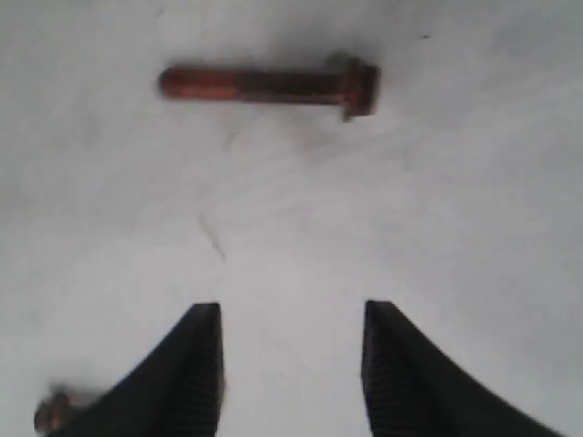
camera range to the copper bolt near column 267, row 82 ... 184 mm
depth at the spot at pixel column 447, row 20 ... 168 mm
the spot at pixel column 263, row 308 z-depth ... 235 mm
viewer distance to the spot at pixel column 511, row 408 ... 77 mm
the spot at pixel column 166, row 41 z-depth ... 183 mm
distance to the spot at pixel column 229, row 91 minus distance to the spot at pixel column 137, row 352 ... -71 mm
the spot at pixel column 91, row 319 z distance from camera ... 252 mm
